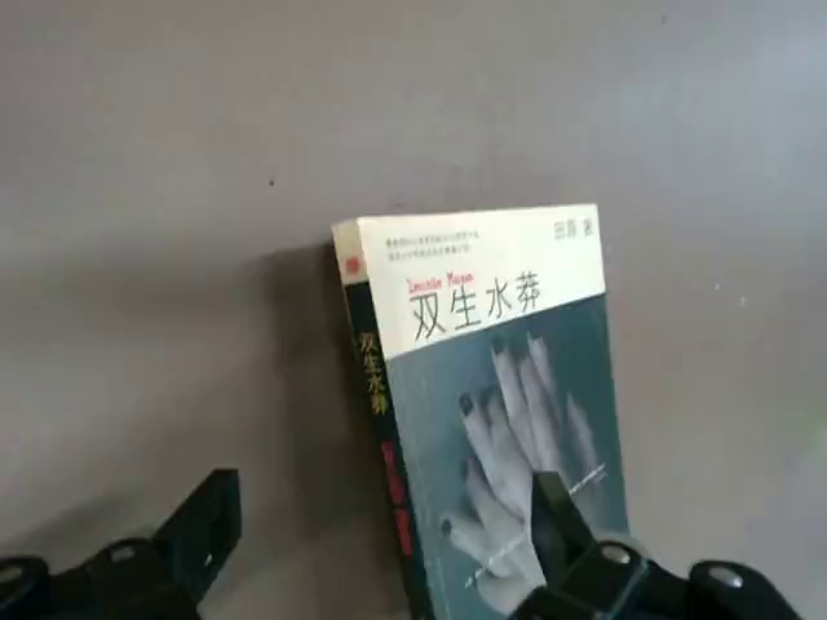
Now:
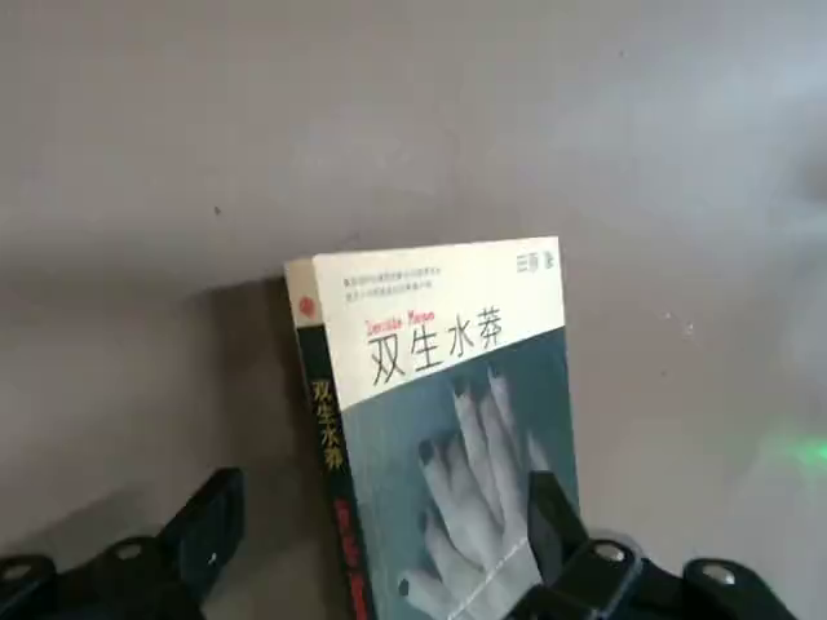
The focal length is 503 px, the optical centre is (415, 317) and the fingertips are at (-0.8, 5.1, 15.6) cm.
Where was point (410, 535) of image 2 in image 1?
[452, 481]
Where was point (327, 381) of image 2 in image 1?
[372, 333]
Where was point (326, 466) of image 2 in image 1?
[372, 412]
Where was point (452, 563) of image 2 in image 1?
[493, 511]
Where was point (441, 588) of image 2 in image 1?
[482, 532]
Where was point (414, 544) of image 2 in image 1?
[455, 489]
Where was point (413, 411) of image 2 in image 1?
[453, 366]
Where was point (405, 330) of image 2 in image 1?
[444, 289]
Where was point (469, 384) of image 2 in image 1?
[508, 344]
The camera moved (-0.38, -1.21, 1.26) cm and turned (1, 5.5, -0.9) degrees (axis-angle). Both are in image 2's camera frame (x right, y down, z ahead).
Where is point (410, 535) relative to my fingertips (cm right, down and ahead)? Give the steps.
Match in image 1: (452, 481)
Lens distortion: small
Without the rotation = (452, 481) rotated by (-1, -5.5, 0.9) degrees = (401, 491)
Shift in y = 491 - 535 = -44 px
Pixels from centre = 491 - 317 = 174 px
Depth = (focal length * move down - pixels from centre * move ahead) / shift = (503 * (-1.21) - 174 * 1.26) / (-44) = (-608.63 - 219.24) / (-44) = -827.87 / (-44) = 18.8 cm
Right of the camera = (x - centre x) * depth / focal length = (410 - 415) * 18.8 / 503 = -0.2 cm
Down from the camera = (y - centre y) * depth / focal length = (535 - 317) * 18.8 / 503 = 8.1 cm
Offset = (right, down, depth) - fingertips = (-0.2, 8.1, 18.8) - (-0.8, 5.1, 15.6) = (0.6, 3.0, 3.2) cm
Would closing now pinch that exact spot? no
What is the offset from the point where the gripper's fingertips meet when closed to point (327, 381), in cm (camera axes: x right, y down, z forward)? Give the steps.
Match in image 1: (372, 333)
Lens distortion: small
Without the rotation = (372, 333) rotated by (-1, -5.5, 0.9) degrees = (322, 341)
Shift in y = 341 - 381 = -40 px
Pixels from centre = 341 - 317 = 24 px
Depth = (focal length * move down - pixels from centre * move ahead) / shift = (503 * (-1.21) - 24 * 1.26) / (-40) = (-608.63 - 30.24) / (-40) = -638.87 / (-40) = 16.0 cm
Right of the camera = (x - centre x) * depth / focal length = (327 - 415) * 16.0 / 503 = -2.8 cm
Down from the camera = (y - centre y) * depth / focal length = (381 - 317) * 16.0 / 503 = 2.0 cm
Offset = (right, down, depth) - fingertips = (-2.8, 2.0, 16.0) - (-0.8, 5.1, 15.6) = (-2.0, -3.1, 0.4) cm
Would closing now pinch that exact spot? no
